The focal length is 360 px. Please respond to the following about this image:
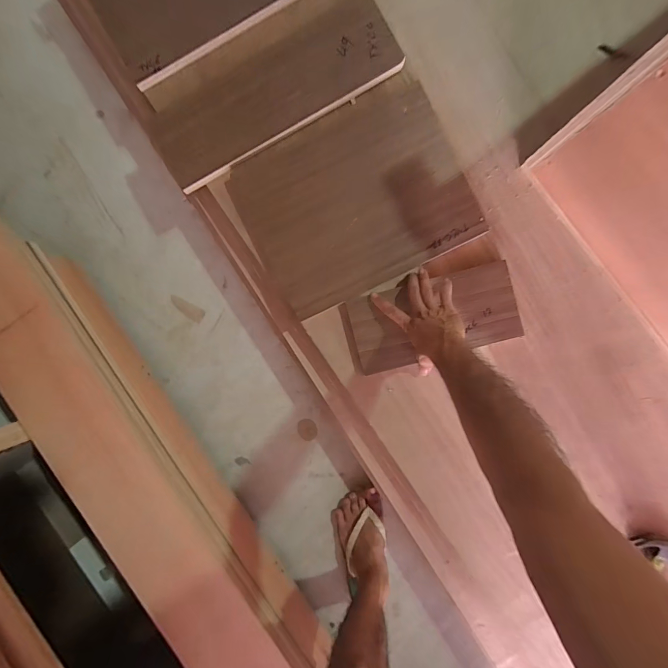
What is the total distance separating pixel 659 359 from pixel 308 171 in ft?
2.41

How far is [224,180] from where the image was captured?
66.0 cm

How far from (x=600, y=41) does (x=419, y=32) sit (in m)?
0.33

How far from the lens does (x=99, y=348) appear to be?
647mm

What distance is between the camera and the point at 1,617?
17.90 inches

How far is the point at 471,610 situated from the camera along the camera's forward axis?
745mm

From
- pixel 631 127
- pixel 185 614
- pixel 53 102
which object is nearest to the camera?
pixel 631 127

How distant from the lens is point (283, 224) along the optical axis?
2.178 ft

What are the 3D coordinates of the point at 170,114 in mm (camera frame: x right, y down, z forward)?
(-299, -403, 655)

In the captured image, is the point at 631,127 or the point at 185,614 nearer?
the point at 631,127

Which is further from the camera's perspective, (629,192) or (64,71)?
(64,71)

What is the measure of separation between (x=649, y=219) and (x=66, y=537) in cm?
126.2

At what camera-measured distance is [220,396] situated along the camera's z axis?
81.7 centimetres

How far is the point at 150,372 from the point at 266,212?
43.5cm

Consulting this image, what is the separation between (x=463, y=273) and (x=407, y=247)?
11.3cm

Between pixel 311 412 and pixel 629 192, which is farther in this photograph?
pixel 311 412

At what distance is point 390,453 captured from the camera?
693 millimetres

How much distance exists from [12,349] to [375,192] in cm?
67.2

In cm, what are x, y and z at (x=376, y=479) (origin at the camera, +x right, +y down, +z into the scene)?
(9.0, 30.4, 74.5)

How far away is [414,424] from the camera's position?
69.1 cm

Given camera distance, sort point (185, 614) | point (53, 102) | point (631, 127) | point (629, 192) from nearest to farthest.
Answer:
point (631, 127)
point (629, 192)
point (185, 614)
point (53, 102)

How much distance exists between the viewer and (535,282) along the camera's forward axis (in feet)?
2.22

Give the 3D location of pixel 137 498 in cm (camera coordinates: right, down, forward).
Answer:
(-35.2, 29.6, 64.1)
